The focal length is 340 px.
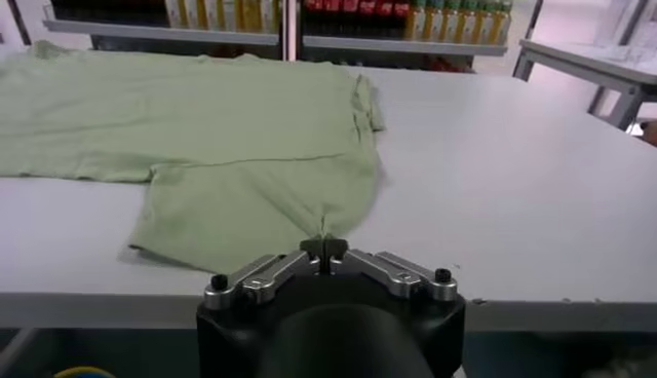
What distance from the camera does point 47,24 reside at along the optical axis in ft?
4.288

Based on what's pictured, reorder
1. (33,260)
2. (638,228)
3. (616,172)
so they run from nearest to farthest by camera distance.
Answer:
1. (33,260)
2. (638,228)
3. (616,172)

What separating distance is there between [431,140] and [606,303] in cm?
24.3

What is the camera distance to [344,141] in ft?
1.266

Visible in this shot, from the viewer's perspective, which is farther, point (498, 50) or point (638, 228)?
point (498, 50)

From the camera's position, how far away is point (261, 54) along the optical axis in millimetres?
1633

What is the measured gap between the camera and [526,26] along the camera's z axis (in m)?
1.407

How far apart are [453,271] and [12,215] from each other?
315 millimetres

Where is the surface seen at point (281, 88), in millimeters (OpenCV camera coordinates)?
(-78, -161, 527)

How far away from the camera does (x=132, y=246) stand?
224mm

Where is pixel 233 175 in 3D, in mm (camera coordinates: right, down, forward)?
(-89, -16, 308)

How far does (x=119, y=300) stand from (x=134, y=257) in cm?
3.1

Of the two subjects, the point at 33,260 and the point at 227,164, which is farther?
the point at 227,164

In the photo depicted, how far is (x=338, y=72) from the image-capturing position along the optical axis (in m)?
0.620

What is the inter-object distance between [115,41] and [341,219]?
182.1 centimetres

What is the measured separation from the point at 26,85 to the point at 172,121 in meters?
0.250

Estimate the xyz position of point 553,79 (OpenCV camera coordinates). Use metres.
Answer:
(1.424, -0.727, 2.170)

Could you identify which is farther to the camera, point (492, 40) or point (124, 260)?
point (492, 40)

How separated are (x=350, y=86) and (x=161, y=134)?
0.304 meters

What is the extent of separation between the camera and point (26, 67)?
0.528m

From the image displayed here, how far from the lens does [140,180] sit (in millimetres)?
294

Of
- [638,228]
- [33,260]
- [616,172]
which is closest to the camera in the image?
[33,260]

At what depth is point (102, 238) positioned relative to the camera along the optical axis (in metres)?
0.232
